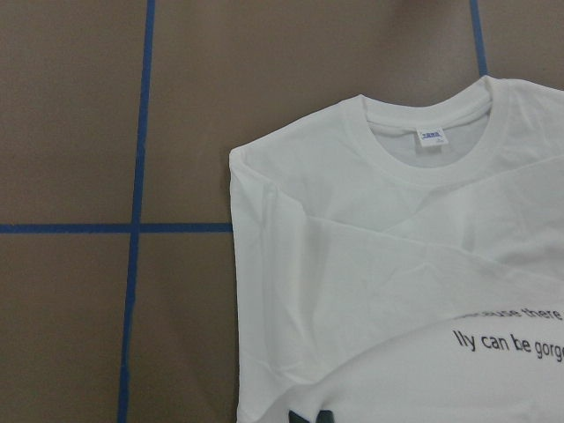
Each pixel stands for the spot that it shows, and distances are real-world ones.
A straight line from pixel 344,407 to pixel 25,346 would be 14 inches long.
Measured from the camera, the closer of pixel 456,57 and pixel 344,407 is pixel 344,407.
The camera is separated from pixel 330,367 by 16 inches.
